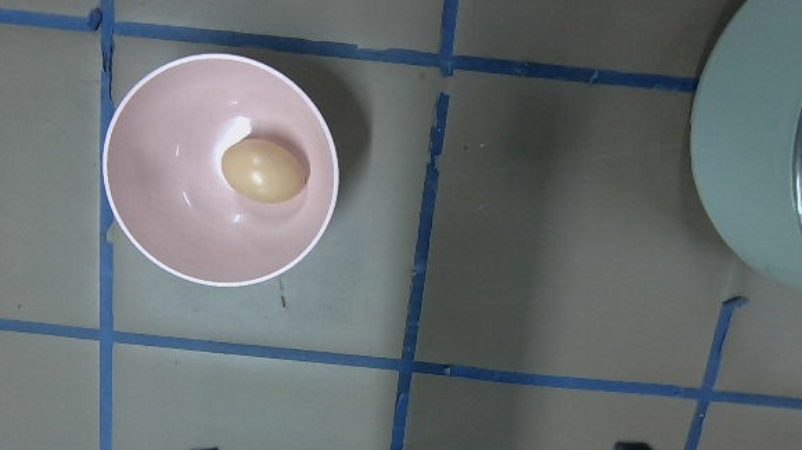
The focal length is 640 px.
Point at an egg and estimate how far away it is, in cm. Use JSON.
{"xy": [262, 169], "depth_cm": 43.5}
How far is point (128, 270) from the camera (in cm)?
49.7
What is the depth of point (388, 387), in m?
0.517
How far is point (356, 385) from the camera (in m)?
0.518
